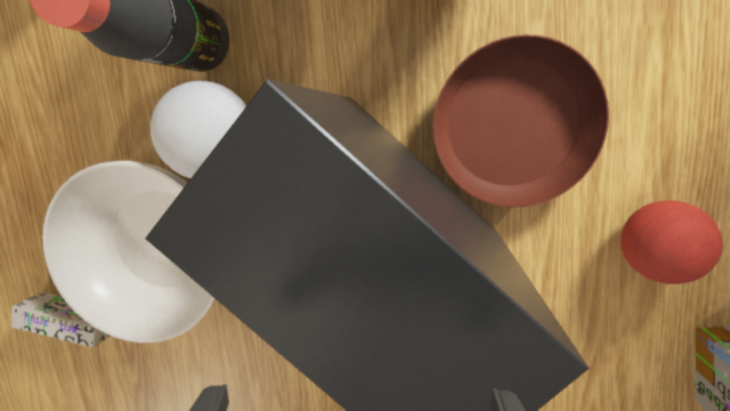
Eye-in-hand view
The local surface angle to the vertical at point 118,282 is 50 degrees.
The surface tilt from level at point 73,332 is 0 degrees.
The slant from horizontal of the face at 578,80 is 54 degrees.
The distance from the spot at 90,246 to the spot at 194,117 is 165 mm.
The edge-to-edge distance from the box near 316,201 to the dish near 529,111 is 6 mm.
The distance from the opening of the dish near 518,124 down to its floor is 21 mm.
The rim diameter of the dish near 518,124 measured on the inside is 108 mm.
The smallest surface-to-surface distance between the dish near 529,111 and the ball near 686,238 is 43 mm.
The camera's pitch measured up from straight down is 14 degrees.
